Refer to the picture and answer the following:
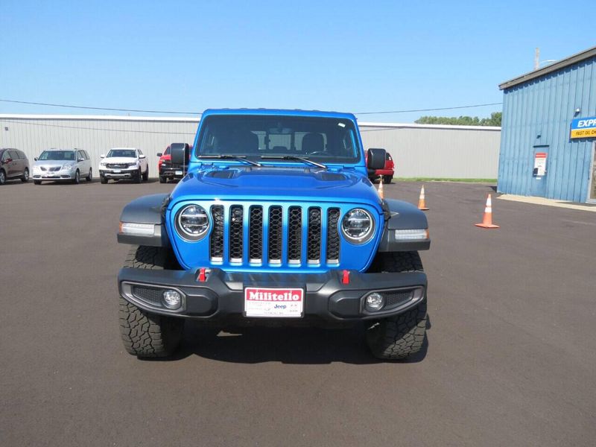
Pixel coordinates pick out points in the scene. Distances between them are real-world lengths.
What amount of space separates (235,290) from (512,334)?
107 inches

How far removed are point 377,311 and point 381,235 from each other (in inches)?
20.4

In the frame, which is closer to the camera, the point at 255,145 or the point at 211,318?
the point at 211,318

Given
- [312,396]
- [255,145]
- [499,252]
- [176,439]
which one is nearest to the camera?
[176,439]

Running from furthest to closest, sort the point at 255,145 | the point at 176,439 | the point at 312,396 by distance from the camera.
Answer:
the point at 255,145 → the point at 312,396 → the point at 176,439

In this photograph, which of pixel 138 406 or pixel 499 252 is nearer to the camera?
pixel 138 406

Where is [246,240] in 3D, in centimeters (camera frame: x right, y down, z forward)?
(-33, 11, 337)

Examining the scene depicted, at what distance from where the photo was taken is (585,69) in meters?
18.5

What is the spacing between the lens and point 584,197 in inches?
736

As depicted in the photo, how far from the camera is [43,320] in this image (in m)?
4.68

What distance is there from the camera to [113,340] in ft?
13.9

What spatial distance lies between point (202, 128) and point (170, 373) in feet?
7.50

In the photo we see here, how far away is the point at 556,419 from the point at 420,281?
1101mm

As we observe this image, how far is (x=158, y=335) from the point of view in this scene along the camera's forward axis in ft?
12.0

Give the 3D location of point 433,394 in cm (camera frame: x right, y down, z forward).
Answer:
(88, 110, 339)

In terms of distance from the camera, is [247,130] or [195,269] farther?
[247,130]

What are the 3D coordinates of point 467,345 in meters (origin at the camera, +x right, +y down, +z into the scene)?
(1.38, 0.99, 4.29)

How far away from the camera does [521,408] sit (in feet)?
10.5

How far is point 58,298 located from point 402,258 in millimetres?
3650

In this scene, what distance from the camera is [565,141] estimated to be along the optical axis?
64.3 feet

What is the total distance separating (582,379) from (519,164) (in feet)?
68.4

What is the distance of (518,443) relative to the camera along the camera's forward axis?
2816 millimetres

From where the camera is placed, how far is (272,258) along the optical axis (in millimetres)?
3439
